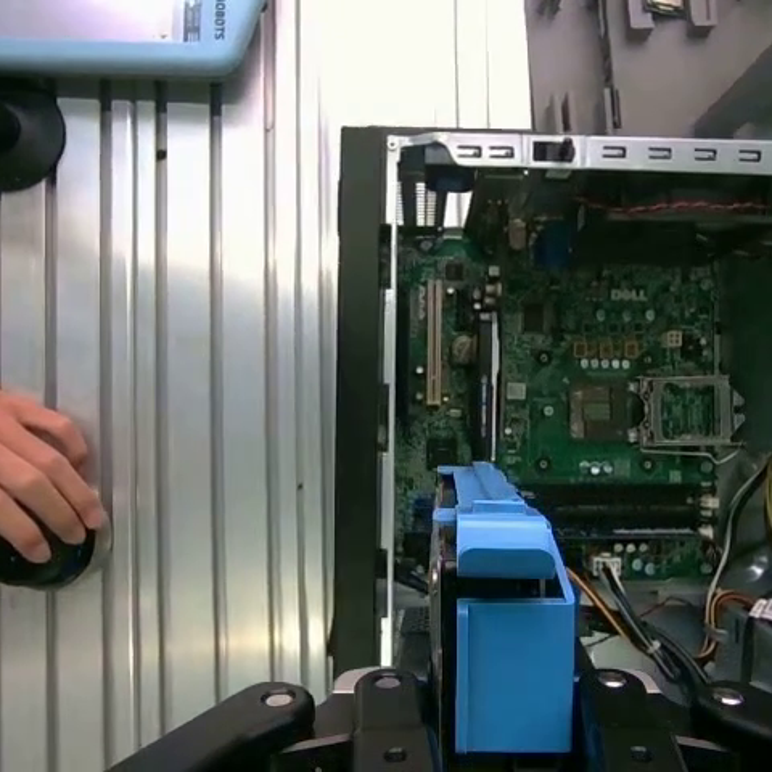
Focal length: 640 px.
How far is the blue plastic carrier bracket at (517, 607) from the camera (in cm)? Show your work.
Physical size ≈ 2.1 cm
Edges: (457, 614), (575, 602)
Apparent size = sqrt((575 - 457)^2 + (614 - 602)^2) = 119 px
Distance from the camera = focal length * physical size / apparent size = 640 * 2.1 / 119 = 11.3 cm
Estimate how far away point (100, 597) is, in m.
0.455
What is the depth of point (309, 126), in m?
0.474
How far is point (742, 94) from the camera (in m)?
0.408
